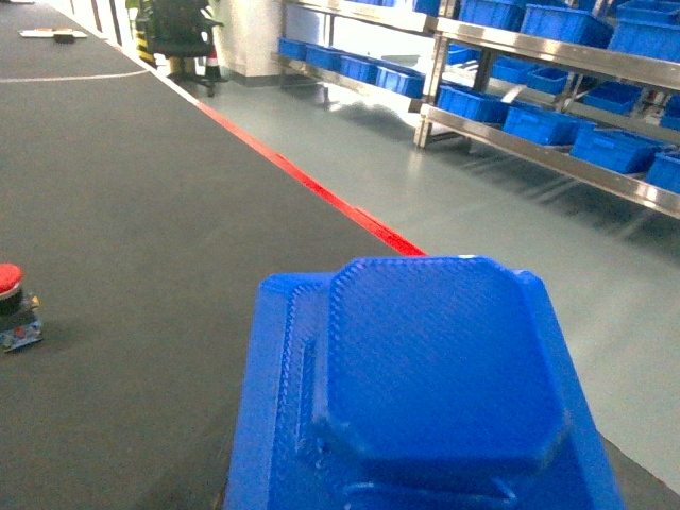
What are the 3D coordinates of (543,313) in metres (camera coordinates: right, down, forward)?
(0.031, 0.008, 0.068)

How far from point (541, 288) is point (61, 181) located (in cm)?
82.0

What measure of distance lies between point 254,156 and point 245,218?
254mm

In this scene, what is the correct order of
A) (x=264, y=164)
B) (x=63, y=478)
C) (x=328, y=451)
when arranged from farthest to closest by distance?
(x=264, y=164), (x=63, y=478), (x=328, y=451)

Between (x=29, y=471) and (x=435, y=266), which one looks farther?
(x=29, y=471)

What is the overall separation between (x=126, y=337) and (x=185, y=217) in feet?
0.855

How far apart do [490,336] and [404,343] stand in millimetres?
13

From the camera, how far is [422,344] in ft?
0.218

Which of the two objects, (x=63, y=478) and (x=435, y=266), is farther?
(x=63, y=478)

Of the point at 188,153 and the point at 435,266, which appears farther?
the point at 188,153

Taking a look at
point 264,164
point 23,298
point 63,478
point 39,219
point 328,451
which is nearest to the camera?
point 328,451

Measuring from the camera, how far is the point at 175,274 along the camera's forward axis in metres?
0.524

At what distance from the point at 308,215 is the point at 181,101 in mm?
656

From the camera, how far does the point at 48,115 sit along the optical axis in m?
0.946

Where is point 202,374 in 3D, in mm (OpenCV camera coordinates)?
(-138, 103, 402)

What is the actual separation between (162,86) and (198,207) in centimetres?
72.1

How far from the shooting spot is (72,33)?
1.580 m

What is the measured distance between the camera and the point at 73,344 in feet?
1.357

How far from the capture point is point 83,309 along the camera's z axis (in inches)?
17.92

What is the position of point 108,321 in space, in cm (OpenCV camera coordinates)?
(-24.9, 5.8, 44.4)

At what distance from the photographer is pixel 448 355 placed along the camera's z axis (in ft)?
0.214

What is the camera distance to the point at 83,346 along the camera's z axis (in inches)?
16.24

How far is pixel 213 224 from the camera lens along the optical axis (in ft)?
2.082
